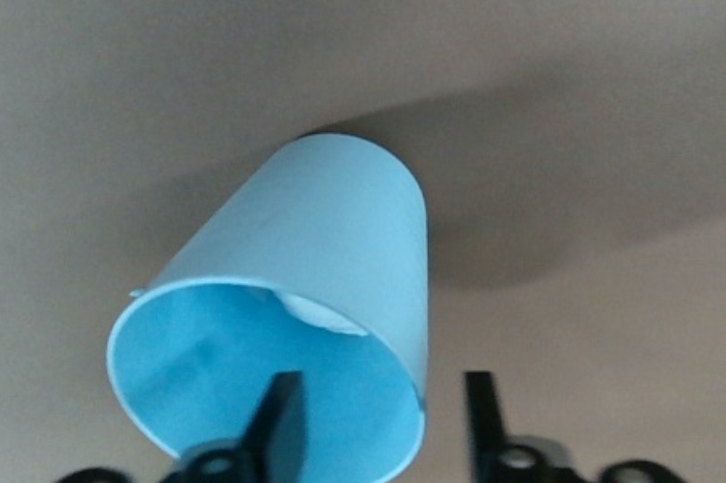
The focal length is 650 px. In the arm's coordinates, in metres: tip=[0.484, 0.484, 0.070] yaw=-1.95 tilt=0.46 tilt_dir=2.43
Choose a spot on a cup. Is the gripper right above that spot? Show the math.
Cup: at (321, 247)
Where the gripper would land: (426, 225)
Gap right in the image ≈ -0.014 m
Gap up in the image ≈ 0.043 m, ignoring height (the point only appears below the landing spot because of the viewpoint)
Image right, in the arm's axes = (cos(yaw), sin(yaw)) = (cos(-1.95), sin(-1.95)) = (-0.370, -0.929)
Image up, in the arm's axes = (-sin(yaw), cos(yaw)) = (0.929, -0.370)
Move = gap right × image right + gap up × image up = -0.014 × (-0.370, -0.929) + 0.043 × (0.929, -0.370) = (0.045, -0.003) m
Target = tip + move = (0.484, 0.484) + (0.045, -0.003) = (0.529, 0.481) m
Length of the move = √(0.045² + (-0.003)²) = 0.045 m
Lined up (within 0.02 m)? 0.045 ≥ 0.02, so no
